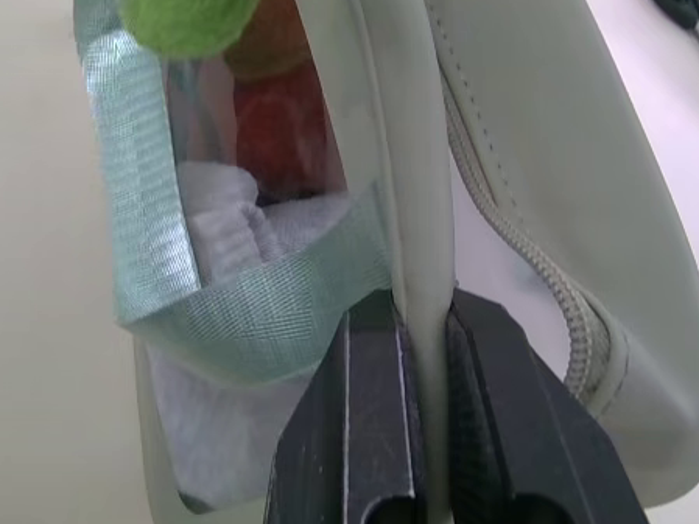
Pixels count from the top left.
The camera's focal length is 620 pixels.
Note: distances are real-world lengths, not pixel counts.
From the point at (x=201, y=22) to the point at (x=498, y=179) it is 62 mm.
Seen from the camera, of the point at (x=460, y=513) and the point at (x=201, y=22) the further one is the point at (x=201, y=22).
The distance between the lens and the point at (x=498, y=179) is 116 mm.
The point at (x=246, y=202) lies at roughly 148 mm from the camera.
